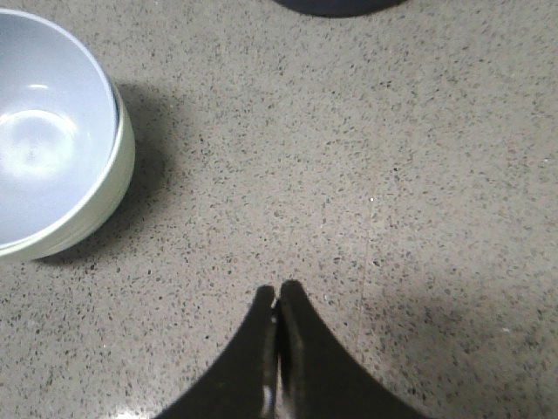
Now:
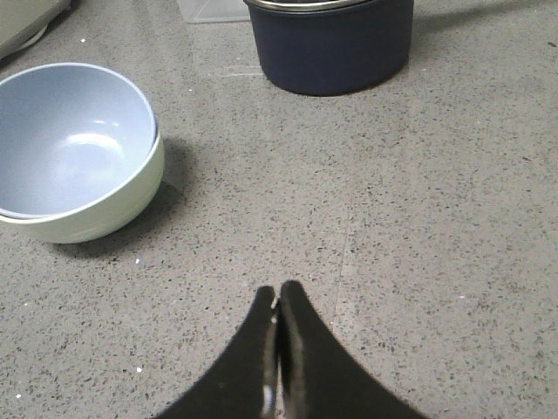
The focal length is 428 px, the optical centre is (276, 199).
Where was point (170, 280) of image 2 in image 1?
[161, 298]
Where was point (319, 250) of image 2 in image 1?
[336, 260]
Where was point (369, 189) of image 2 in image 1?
[395, 172]
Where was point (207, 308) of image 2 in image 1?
[207, 337]
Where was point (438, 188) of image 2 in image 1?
[483, 173]
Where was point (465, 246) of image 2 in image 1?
[513, 259]
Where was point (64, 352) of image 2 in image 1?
[50, 389]
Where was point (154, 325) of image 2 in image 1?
[149, 357]
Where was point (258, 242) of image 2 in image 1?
[261, 247]
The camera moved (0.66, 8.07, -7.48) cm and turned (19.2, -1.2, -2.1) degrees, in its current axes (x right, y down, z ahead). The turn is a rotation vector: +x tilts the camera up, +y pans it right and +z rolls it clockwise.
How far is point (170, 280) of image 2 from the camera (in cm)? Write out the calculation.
Same point in image 1: (161, 298)
Lens distortion: small
Corrected for the turn = (161, 298) rotated by (-19.2, 1.2, 2.1) degrees = (147, 462)
Disparity in y = 462 - 280 = 182 px
Pixels from centre = 462 - 199 = 263 px
Depth = (focal length × move down - pixels from centre × move ahead) / disparity = (428 × 8.07 - 263 × (-7.48)) / 182 = (3453.96 - (-1967.24)) / 182 = 5421.2 / 182 = 29.8 cm
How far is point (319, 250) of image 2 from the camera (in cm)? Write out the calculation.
Same point in image 1: (336, 260)
Lens distortion: small
Corrected for the turn = (336, 260) rotated by (-19.2, 1.2, 2.1) degrees = (347, 423)
Disparity in y = 423 - 250 = 173 px
Pixels from centre = 423 - 199 = 224 px
Depth = (focal length × move down - pixels from centre × move ahead) / disparity = (428 × 8.07 - 224 × (-7.48)) / 173 = (3453.96 - (-1675.52)) / 173 = 5129.48 / 173 = 29.7 cm
